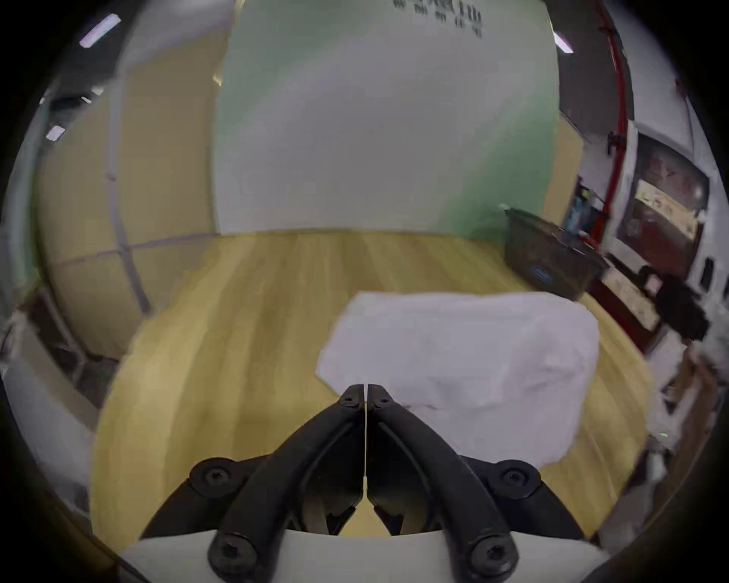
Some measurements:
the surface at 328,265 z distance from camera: 41.4 cm.
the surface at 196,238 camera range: 49.0 cm.
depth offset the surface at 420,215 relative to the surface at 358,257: 14.2 cm.
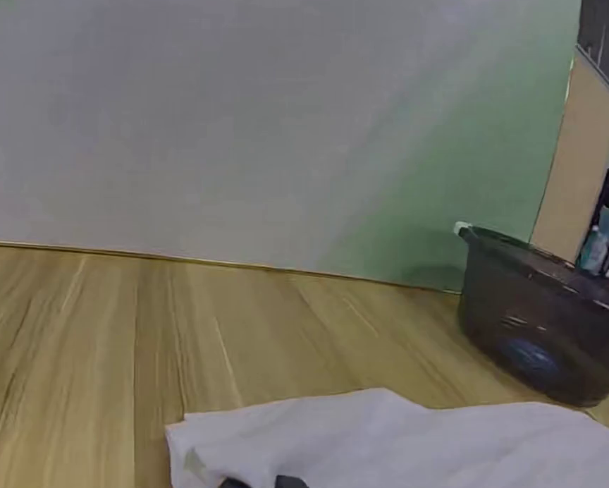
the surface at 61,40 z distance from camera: 41.8 cm.
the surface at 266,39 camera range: 52.2 cm.
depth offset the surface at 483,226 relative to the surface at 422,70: 14.6 cm.
